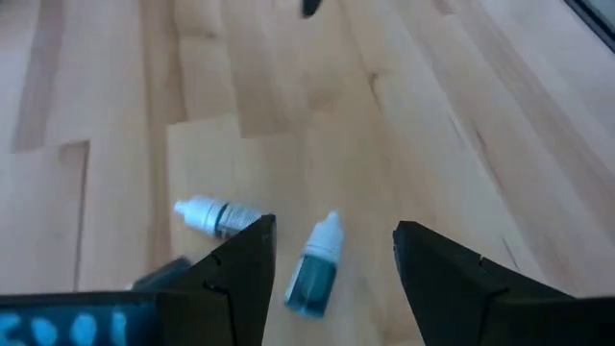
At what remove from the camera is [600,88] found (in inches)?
8.28

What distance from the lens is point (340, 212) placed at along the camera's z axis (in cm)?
16.5

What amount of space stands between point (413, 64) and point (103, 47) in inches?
8.57

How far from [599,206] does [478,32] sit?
0.474ft

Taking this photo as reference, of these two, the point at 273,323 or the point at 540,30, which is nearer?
the point at 273,323

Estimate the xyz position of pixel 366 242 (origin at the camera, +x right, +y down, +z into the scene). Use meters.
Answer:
(0.029, 0.034, 0.158)

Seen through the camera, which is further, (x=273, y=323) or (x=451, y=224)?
(x=451, y=224)

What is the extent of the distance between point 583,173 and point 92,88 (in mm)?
306

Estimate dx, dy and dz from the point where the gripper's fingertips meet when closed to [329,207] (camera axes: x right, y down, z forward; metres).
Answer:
(0.000, -0.002, 0.057)

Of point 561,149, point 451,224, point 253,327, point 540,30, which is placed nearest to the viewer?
point 253,327

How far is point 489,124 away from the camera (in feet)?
0.638

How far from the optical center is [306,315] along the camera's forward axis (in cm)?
14.1

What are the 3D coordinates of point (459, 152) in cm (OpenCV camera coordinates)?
(8.9, -1.4, 18.4)

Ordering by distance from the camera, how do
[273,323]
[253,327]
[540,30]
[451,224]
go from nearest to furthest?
1. [253,327]
2. [273,323]
3. [451,224]
4. [540,30]

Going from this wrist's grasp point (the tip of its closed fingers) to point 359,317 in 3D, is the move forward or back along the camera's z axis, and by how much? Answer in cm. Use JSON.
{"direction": "forward", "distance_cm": 3.2}

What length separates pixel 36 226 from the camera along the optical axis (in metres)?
0.157

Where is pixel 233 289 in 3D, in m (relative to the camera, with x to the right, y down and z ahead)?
(-0.015, 0.022, 0.061)

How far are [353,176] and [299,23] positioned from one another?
13.2 centimetres

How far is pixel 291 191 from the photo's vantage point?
0.556 ft

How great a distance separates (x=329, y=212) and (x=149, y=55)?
0.545 ft

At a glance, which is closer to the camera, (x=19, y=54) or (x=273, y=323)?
(x=273, y=323)

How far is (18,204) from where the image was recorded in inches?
6.36

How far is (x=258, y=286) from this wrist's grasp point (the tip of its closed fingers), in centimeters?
3.8

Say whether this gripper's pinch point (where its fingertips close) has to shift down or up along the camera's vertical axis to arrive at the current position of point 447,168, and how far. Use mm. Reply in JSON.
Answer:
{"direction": "up", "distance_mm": 23}

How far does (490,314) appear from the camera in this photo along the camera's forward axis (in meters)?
0.061

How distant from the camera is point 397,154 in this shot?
7.18 inches
